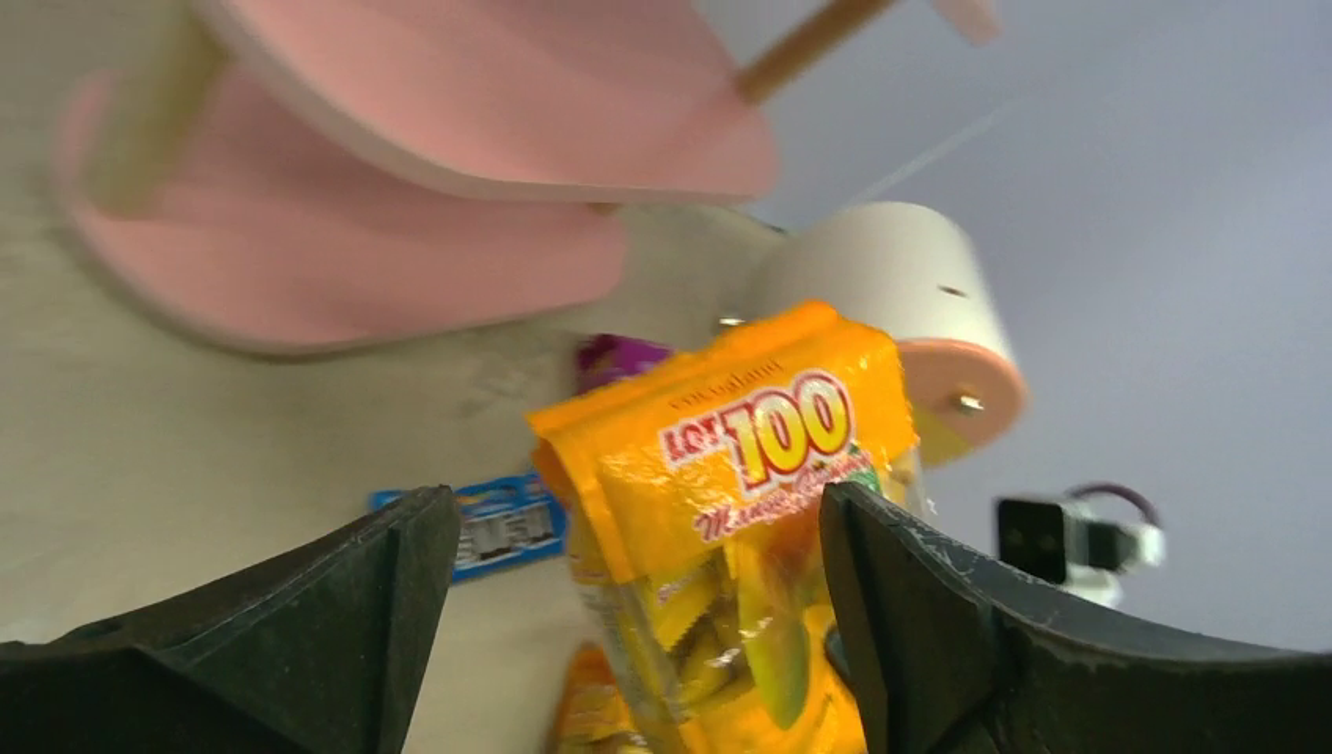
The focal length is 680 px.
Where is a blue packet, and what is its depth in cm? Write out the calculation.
Pixel: (511, 534)
Endpoints: (492, 481), (513, 564)
Apparent span = √((513 - 492)² + (564 - 481)²) = 86 px
Real span ≈ 5.3 cm
Distance = focal length × real span / apparent span = 680 × 5.3 / 86 = 41.9 cm
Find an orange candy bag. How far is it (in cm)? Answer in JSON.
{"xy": [691, 456], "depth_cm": 20.9}
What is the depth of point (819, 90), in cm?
75.1
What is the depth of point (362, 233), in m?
0.408
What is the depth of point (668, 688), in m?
0.213
